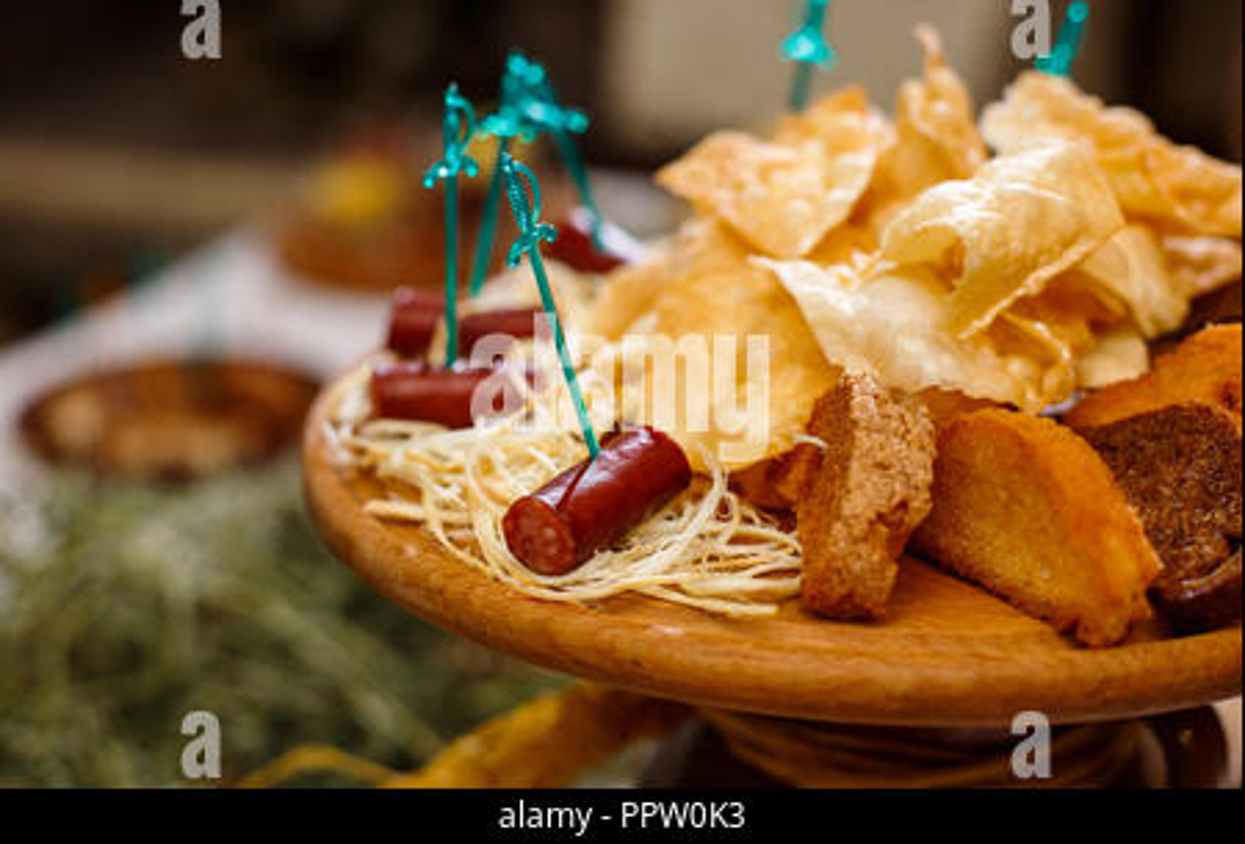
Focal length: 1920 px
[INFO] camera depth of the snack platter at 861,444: 45.2cm
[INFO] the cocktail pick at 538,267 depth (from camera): 47.6cm
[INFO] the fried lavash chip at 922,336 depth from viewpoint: 48.4cm
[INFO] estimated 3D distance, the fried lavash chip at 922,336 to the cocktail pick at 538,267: 9.8cm
